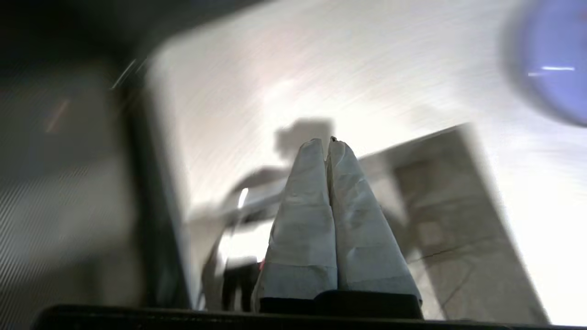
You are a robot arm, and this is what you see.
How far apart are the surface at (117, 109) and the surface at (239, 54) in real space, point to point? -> roughly 18.7 cm
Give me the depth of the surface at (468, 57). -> roughly 37.0 cm
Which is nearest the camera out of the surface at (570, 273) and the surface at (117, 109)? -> the surface at (570, 273)
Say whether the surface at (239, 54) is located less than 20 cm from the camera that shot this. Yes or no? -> no
